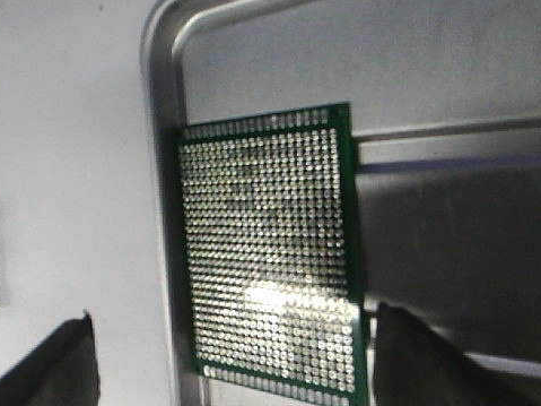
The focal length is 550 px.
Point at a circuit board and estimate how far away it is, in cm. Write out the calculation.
Position in the image: (273, 261)
Endpoints: (263, 116), (282, 395)
Size in the image = √((282 − 263)² + (395 − 116)²) = 280 px
Real size ≈ 7.8 cm
Depth = focal length × real size ÷ size in the image = 550 × 7.8 ÷ 280 = 15.3 cm
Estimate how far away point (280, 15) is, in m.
0.146
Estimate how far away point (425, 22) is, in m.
0.123
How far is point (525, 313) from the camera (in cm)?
11.6
